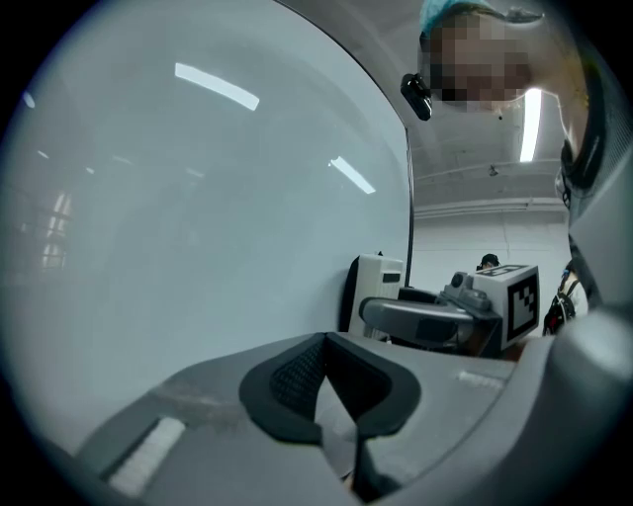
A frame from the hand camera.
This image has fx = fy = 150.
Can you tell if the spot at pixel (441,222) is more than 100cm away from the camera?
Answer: yes
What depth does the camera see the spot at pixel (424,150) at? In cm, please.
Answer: Its depth is about 183.9cm.
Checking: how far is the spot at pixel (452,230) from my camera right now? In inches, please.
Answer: I'd say 82.7in.
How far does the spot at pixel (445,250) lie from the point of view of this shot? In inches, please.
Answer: It's about 85.6in away.
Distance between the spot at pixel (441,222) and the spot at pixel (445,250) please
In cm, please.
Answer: Roughly 52.1cm in a straight line.
